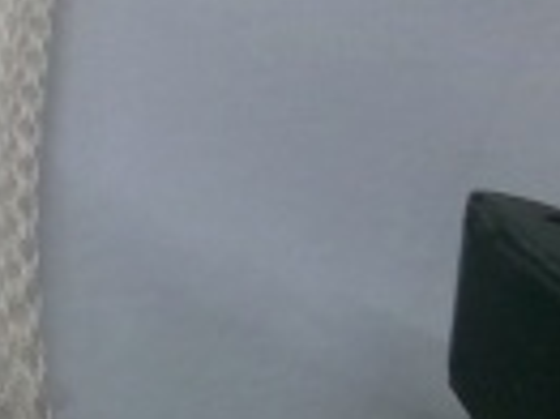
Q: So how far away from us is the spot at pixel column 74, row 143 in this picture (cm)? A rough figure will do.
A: 14
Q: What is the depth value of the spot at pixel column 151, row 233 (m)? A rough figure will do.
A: 0.13
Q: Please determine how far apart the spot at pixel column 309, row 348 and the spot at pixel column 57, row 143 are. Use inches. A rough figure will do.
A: 2
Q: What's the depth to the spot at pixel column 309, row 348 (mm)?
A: 126
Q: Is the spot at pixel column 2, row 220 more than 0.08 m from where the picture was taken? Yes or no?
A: yes
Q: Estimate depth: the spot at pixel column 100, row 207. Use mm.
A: 135
